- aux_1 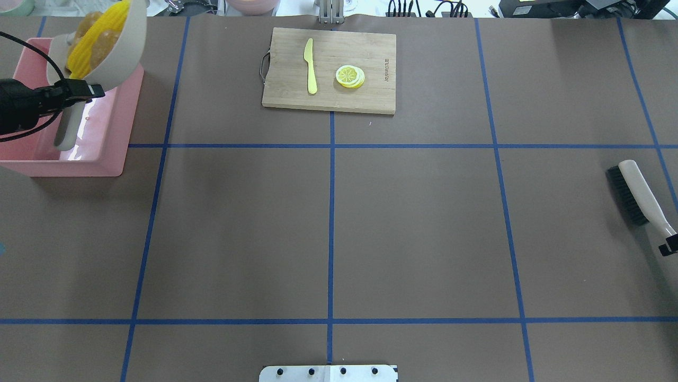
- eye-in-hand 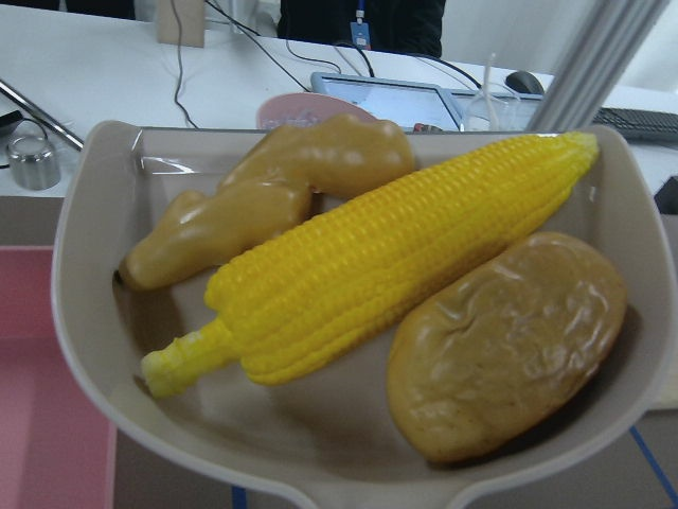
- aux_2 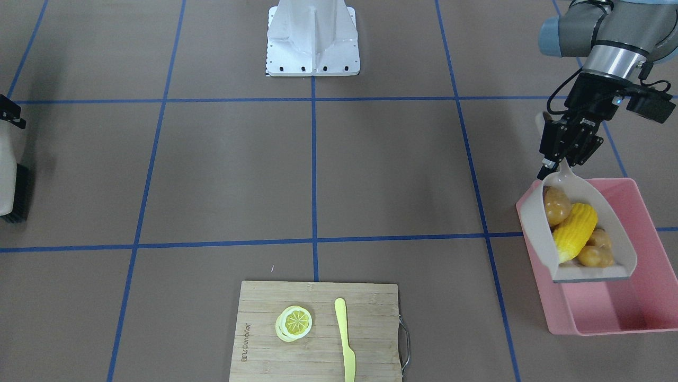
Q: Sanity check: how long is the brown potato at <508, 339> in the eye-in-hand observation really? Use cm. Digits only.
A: 8.9
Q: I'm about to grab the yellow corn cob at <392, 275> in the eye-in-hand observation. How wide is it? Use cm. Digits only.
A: 4.5
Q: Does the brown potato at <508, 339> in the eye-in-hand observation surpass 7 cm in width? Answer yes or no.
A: No.
